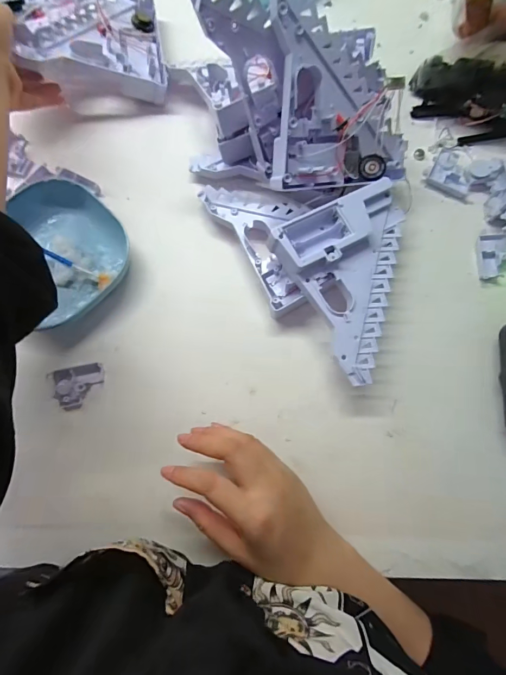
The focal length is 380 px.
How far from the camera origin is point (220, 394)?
1.202ft

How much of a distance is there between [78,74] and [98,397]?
0.372m

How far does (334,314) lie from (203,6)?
25.7 centimetres

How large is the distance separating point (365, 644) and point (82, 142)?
529 mm

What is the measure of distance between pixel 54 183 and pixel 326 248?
28.2 centimetres

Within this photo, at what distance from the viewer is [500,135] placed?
0.424m

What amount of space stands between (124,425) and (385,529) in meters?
0.256

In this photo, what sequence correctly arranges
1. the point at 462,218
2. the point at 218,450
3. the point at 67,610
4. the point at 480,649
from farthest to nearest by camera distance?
the point at 462,218 > the point at 480,649 > the point at 218,450 > the point at 67,610

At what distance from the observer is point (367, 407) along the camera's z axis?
0.362 m

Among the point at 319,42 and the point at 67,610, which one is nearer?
the point at 67,610

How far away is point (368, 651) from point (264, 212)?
0.367 m

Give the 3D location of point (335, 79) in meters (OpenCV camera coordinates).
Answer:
(0.072, -0.226, 0.333)

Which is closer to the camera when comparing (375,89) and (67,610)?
(67,610)

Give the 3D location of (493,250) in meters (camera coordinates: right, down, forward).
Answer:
(0.246, -0.089, 0.389)

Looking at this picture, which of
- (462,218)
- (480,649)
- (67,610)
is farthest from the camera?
(462,218)

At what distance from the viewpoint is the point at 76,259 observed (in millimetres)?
384

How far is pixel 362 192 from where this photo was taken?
35.6 centimetres

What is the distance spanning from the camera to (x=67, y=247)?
377 mm

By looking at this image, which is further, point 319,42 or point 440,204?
point 440,204

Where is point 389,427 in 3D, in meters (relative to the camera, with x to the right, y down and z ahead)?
(0.128, 0.084, 0.357)

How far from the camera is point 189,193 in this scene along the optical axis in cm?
42.3

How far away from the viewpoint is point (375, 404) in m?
0.363

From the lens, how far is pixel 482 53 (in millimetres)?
424
